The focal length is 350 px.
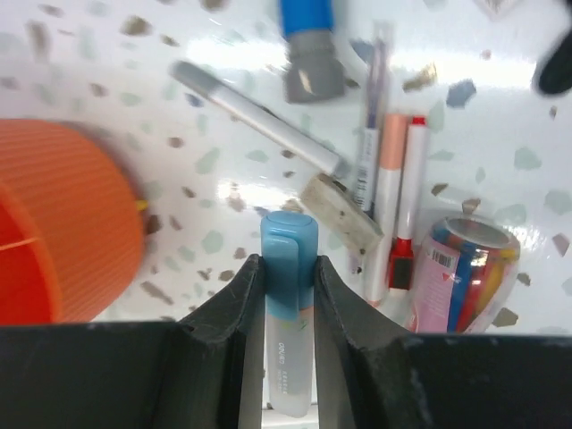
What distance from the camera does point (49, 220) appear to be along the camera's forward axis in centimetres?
17.6

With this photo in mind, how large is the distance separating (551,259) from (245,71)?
0.212 meters

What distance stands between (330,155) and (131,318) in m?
0.226

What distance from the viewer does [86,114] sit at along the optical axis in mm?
249

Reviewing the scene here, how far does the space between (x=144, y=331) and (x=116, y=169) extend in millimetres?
228

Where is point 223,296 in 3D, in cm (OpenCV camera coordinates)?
(-1.9, 2.1, 9.7)

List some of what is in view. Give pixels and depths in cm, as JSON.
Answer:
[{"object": "blue-capped marker", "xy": [289, 241], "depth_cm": 13.1}]

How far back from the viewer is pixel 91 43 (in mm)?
230

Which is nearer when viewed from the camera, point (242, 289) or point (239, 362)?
point (239, 362)

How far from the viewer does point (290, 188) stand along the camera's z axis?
9.01 inches

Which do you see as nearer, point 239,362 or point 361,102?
point 239,362

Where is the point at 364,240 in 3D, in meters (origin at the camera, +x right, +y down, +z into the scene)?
(0.041, 0.012, 0.204)

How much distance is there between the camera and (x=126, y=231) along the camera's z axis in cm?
22.8

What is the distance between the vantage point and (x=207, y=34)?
210mm

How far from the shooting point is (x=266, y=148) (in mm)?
224

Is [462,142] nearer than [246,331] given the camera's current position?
No

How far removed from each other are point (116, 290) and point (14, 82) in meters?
0.172

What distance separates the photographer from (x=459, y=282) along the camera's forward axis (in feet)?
0.573
